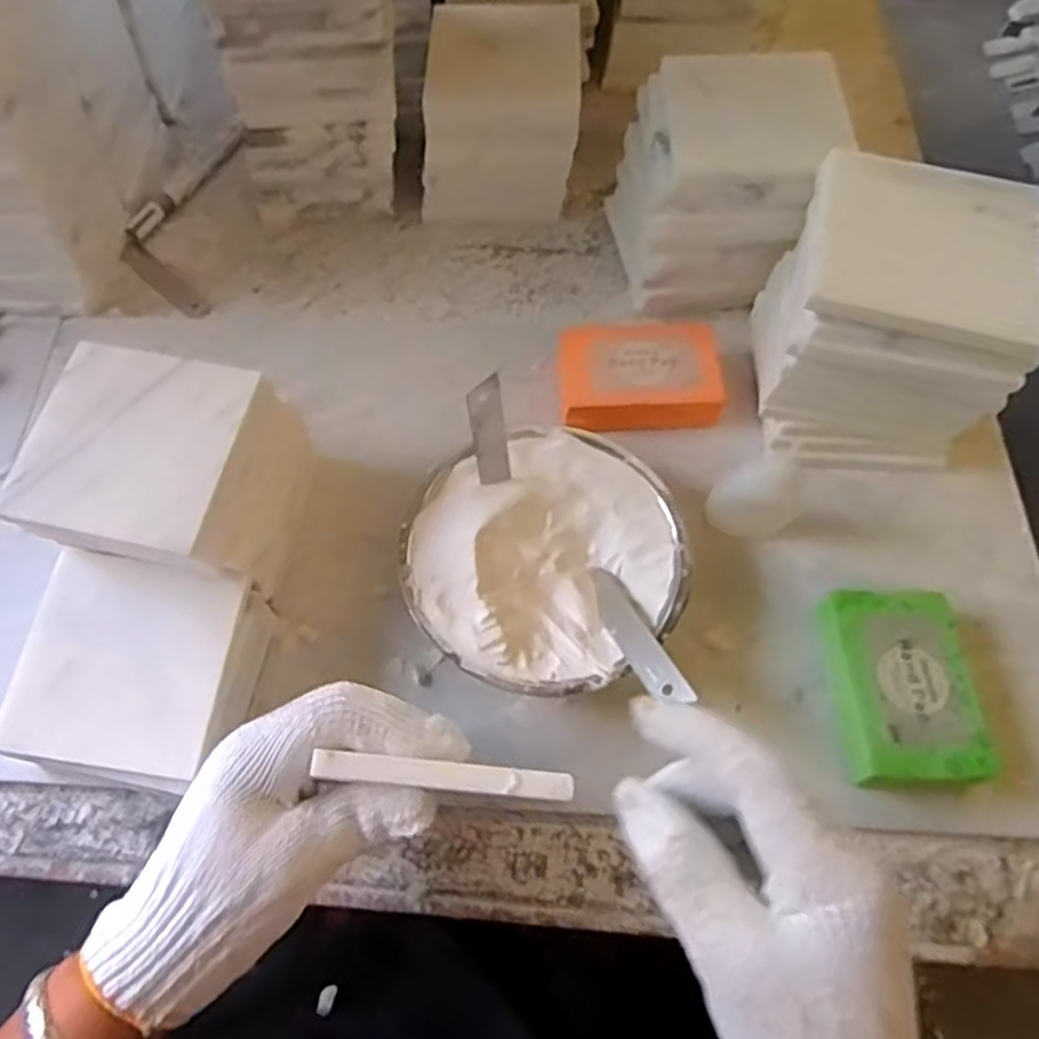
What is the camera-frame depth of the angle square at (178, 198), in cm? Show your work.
Edge pixels: (233, 126), (194, 318)
Actual size across the line of sight ~ 14.8 cm
Apparent size = sqrt((233 - 194)**2 + (318 - 126)**2) = 196 px
Focal length ~ 810 px
Distance from the camera = focal length * actual size / apparent size = 810 * 14.8 / 196 = 61.2 cm
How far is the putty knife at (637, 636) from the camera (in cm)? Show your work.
Edge pixels: (590, 570), (678, 704)
Actual size across the line of sight ~ 8.1 cm
Apparent size = sqrt((678 - 590)**2 + (704 - 570)**2) = 160 px
Distance from the camera = focal length * actual size / apparent size = 810 * 8.1 / 160 = 41.0 cm
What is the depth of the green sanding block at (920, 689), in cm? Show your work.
Edge pixels: (908, 590), (908, 787)
Actual size across the line of sight ~ 9.9 cm
Apparent size = 787 - 590 = 197 px
Distance from the camera = focal length * actual size / apparent size = 810 * 9.9 / 197 = 40.7 cm
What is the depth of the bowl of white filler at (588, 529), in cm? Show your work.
Edge pixels: (402, 566), (690, 566)
Actual size across the line of sight ~ 15.8 cm
Apparent size = 690 - 402 = 288 px
Distance from the camera = focal length * actual size / apparent size = 810 * 15.8 / 288 = 44.4 cm
